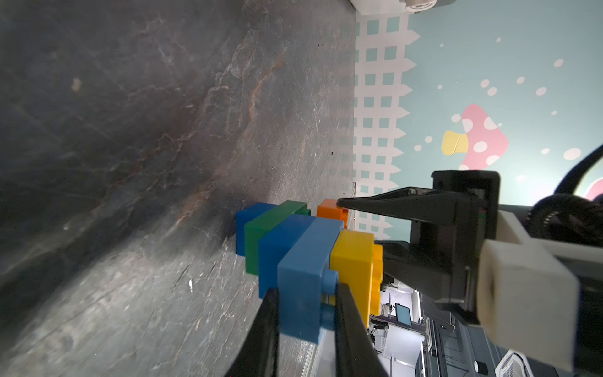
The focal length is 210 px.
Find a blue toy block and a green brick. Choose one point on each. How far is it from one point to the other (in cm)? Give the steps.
Blue toy block: pixel (306, 278), depth: about 8.3 cm
Green brick: pixel (260, 225), depth: about 13.3 cm
Offset in the image plane: about 3.0 cm
Depth offset = 13.3 - 8.3 = 5.0 cm
Distance = sqrt(offset in the image plane^2 + depth offset^2) = sqrt(3.0^2 + 5.0^2) = 5.8 cm
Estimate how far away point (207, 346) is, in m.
0.139
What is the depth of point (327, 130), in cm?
36.6
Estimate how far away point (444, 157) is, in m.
0.646
